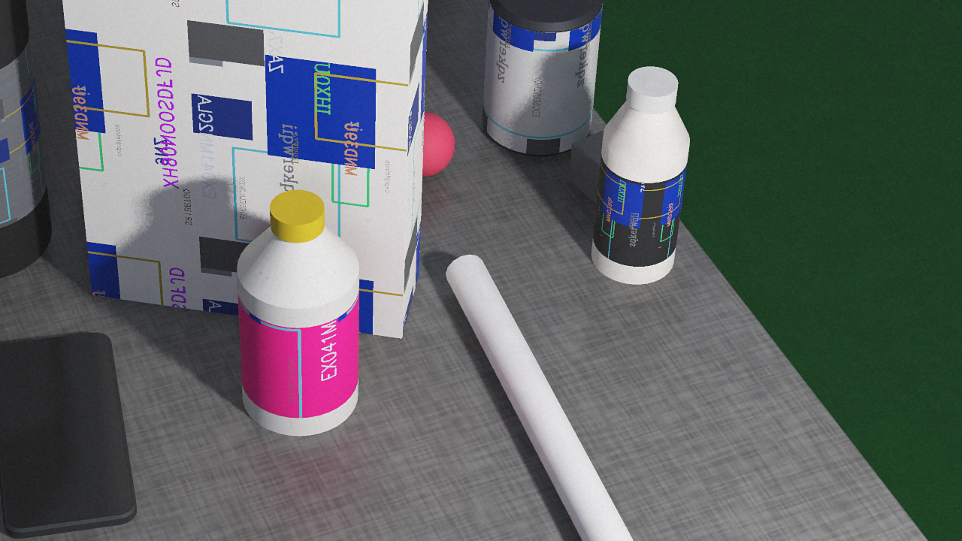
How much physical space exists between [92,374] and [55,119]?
256mm

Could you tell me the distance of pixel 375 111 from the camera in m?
1.257

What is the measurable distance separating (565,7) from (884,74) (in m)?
1.810

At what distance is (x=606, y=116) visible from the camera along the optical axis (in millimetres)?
3082

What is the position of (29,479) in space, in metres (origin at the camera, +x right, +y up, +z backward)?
(-0.253, -0.117, -1.264)

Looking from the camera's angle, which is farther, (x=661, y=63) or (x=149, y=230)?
(x=661, y=63)

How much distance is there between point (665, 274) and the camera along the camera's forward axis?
142.4cm

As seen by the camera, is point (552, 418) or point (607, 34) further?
point (607, 34)

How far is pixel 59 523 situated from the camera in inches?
48.84

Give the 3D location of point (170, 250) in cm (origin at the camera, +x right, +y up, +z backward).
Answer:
(-18.6, 1.2, -135.3)

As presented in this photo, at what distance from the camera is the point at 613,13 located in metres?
3.263

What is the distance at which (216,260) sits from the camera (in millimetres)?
1352

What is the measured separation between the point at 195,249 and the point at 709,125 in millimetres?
1805

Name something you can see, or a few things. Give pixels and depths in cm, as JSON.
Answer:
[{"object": "bottle", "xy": [298, 321], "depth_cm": 124.7}]

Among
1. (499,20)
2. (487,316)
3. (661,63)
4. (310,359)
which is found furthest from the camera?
(661,63)

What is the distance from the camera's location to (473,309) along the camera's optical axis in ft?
4.475

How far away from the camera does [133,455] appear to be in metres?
1.291

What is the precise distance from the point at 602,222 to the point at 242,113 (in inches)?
9.96
